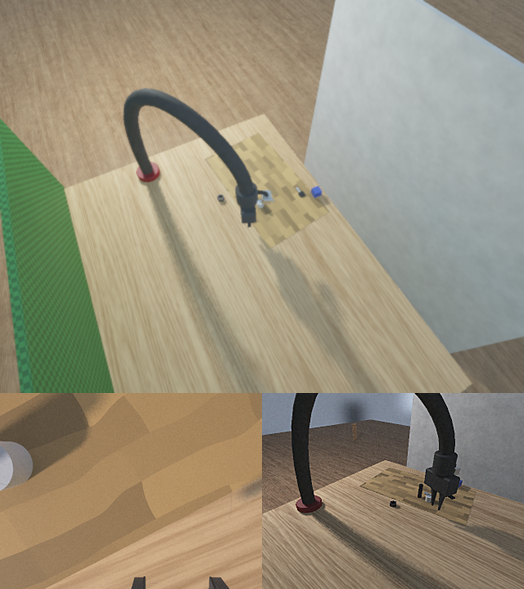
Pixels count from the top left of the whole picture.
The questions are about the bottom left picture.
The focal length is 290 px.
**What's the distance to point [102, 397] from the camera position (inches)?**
Looks like 6.0 in.

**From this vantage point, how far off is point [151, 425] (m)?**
I'd estimate 0.153 m.

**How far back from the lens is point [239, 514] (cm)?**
Looks like 15.9 cm.

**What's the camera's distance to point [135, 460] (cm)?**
Approximately 15.7 cm.

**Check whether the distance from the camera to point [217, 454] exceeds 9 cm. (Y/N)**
Y

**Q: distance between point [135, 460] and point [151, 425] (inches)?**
Roughly 0.8 in in a straight line.

